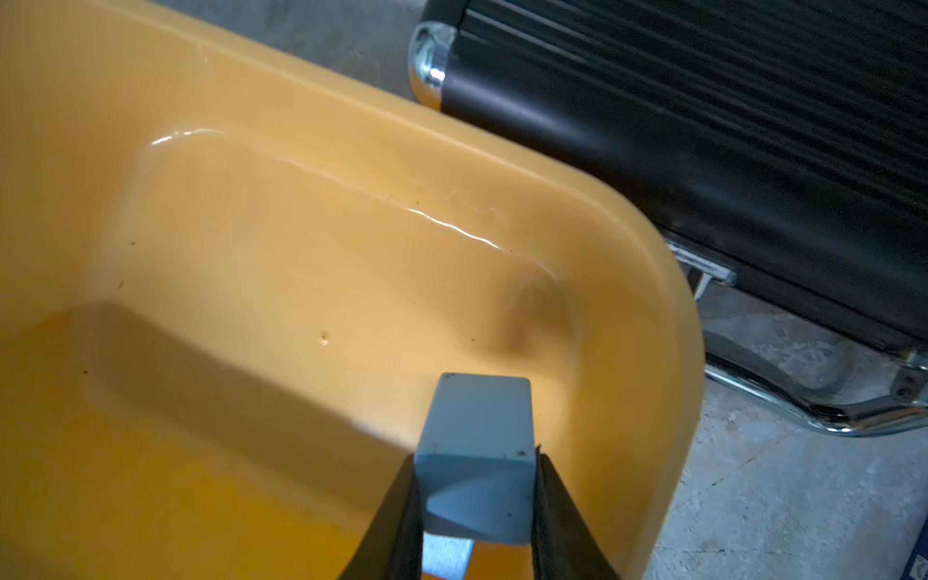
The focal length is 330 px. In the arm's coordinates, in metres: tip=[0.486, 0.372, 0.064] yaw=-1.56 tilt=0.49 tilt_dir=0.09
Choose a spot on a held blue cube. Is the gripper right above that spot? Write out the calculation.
Held blue cube: at (477, 427)
Where the gripper would land: (473, 472)
Gap right in the image ≈ 0.002 m
Gap up in the image ≈ 0.016 m
Image right, in the arm's axes = (cos(yaw), sin(yaw)) = (cos(-1.56), sin(-1.56)) = (0.011, -1.000)
Image up, in the arm's axes = (-sin(yaw), cos(yaw)) = (1.000, 0.011)
Move = gap right * image right + gap up * image up = 0.002 * (0.011, -1.000) + 0.016 * (1.000, 0.011) = (0.016, -0.002) m
Target = tip + move = (0.486, 0.372) + (0.016, -0.002) = (0.502, 0.370) m
Distance to move = sqrt(0.016^2 + (-0.002)^2) = 0.016 m
Lined up (within 0.02 m)? 0.016 < 0.02, so yes
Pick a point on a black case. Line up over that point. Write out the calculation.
Black case: at (702, 126)
Where the gripper would land: (473, 472)
Gap right in the image ≈ 0.056 m
Gap up in the image ≈ 0.086 m
Image right, in the arm's axes = (cos(yaw), sin(yaw)) = (cos(-1.56), sin(-1.56)) = (0.011, -1.000)
Image up, in the arm's axes = (-sin(yaw), cos(yaw)) = (1.000, 0.011)
Move = gap right * image right + gap up * image up = 0.056 * (0.011, -1.000) + 0.086 * (1.000, 0.011) = (0.087, -0.055) m
Target = tip + move = (0.486, 0.372) + (0.087, -0.055) = (0.573, 0.317) m
Distance to move = sqrt(0.087^2 + (-0.055)^2) = 0.103 m
Lined up to begin with (within 0.02 m)? 0.103 >= 0.02, so no
